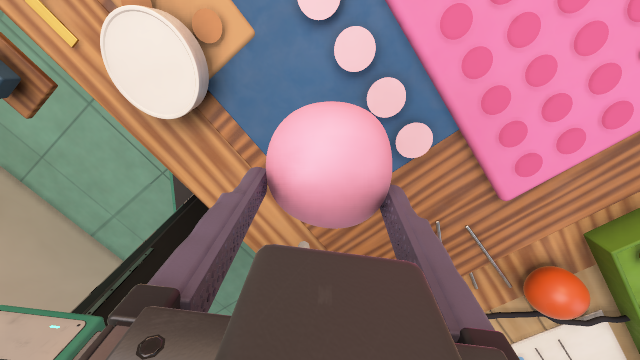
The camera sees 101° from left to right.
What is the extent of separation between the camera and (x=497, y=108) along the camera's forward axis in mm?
412

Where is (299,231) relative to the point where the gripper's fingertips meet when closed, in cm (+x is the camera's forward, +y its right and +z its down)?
(38.3, -4.5, 10.1)

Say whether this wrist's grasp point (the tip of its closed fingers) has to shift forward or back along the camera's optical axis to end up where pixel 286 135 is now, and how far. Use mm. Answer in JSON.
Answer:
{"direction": "back", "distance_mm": 24}

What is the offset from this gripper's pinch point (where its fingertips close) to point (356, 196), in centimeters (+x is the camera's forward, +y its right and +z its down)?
(-2.8, 1.6, 0.4)

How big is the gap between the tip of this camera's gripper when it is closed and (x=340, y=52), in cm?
29.3

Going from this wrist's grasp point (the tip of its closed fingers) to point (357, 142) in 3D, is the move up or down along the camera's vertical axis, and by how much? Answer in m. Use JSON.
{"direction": "up", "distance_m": 0.024}

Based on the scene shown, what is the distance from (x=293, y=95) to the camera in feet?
1.41

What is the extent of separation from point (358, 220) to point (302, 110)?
7.0cm

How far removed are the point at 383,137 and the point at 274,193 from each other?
2.70 inches

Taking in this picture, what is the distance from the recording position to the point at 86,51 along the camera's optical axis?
0.43 metres

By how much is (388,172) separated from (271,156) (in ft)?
0.22

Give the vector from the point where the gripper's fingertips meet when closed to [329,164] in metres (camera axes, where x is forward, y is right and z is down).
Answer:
(-0.034, 0.002, -0.013)

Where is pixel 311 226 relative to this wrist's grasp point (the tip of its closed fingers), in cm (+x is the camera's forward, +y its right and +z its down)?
(36.7, -2.0, 8.8)

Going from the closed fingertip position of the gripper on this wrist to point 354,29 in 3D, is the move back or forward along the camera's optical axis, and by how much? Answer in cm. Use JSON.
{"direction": "forward", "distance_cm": 20.8}

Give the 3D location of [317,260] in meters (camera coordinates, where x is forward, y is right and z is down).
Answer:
(0.047, 0.000, 0.014)

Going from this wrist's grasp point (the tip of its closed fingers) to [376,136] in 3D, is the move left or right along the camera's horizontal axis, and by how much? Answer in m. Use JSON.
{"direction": "right", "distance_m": 0.027}

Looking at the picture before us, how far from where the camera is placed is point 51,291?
123.5cm

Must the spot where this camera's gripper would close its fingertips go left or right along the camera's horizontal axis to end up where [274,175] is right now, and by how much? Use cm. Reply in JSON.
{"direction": "left", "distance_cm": 2.8}

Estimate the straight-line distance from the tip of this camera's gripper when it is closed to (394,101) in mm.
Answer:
298

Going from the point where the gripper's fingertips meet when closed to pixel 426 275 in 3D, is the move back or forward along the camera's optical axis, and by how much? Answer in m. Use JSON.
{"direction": "back", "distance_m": 0.074}
